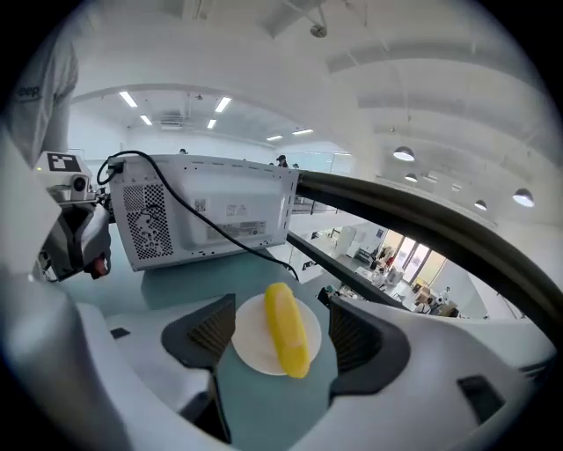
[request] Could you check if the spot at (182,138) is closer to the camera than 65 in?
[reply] No
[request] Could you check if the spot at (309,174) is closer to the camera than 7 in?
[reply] No
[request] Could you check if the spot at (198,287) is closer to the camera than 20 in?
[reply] Yes
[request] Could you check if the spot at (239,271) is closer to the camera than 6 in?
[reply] No
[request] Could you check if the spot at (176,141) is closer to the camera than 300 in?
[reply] Yes
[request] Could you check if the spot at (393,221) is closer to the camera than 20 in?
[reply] Yes
